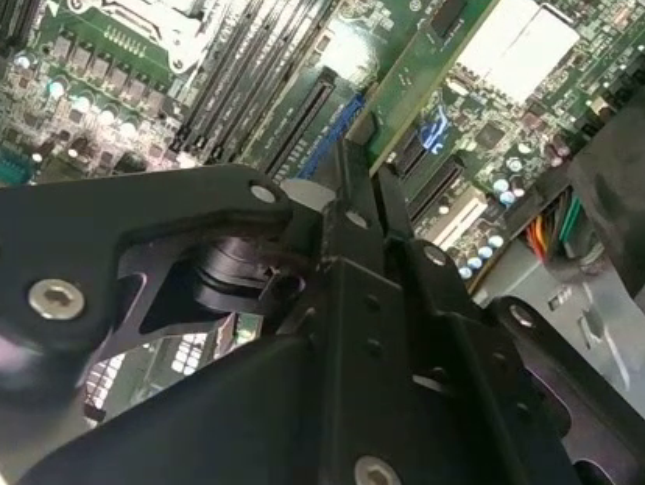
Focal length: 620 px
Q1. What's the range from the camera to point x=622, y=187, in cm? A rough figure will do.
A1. 26

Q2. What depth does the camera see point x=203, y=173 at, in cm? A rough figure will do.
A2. 11

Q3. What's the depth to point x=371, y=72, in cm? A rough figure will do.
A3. 30

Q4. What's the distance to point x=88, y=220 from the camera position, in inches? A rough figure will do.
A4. 3

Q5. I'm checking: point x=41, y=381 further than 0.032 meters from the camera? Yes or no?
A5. Yes

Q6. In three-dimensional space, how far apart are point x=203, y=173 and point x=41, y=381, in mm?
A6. 50

